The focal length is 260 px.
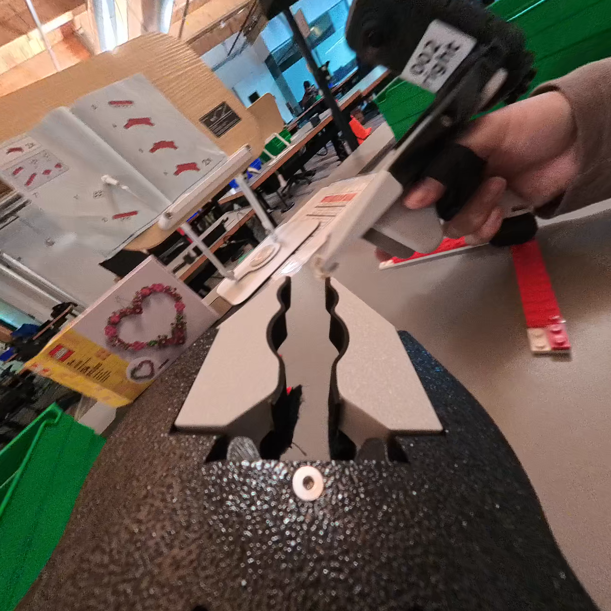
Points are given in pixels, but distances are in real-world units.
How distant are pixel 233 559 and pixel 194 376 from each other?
46 mm

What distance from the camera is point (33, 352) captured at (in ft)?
10.418

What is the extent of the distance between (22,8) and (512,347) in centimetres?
518.7

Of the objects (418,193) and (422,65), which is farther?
(422,65)

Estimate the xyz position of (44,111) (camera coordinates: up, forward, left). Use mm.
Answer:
(252, 332, 338)

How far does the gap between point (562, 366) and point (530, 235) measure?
0.322ft

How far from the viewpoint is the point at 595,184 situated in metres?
0.158

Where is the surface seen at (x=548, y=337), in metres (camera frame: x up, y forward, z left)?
(-0.019, 0.147, -0.140)

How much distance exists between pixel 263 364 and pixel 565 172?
217 mm

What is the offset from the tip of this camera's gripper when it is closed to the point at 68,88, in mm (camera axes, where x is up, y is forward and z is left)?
(279, 195, 321)

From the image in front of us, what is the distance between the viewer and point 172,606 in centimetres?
3.7

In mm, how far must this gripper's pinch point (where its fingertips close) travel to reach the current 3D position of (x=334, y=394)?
90

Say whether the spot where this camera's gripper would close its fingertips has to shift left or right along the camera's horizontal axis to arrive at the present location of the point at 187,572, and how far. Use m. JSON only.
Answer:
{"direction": "left", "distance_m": 0.018}

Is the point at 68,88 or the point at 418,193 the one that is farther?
the point at 68,88

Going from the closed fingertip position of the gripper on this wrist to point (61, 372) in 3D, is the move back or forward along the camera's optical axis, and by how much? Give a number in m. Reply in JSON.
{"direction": "forward", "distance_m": 0.214}

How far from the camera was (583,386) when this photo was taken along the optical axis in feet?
0.424

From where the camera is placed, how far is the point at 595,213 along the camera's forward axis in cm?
18.8

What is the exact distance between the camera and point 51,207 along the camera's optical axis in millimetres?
325

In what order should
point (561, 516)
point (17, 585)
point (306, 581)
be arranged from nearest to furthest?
point (306, 581), point (561, 516), point (17, 585)

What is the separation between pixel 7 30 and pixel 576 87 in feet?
16.577

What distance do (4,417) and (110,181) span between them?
13.986ft

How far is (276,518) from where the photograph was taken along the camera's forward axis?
4.5 cm

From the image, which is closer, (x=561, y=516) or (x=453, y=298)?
(x=561, y=516)

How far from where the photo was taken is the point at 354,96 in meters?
1.911

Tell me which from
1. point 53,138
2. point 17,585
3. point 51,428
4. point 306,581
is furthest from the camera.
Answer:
point 53,138

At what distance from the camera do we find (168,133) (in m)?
0.395

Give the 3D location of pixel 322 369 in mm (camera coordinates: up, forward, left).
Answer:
(-59, 235, -15)
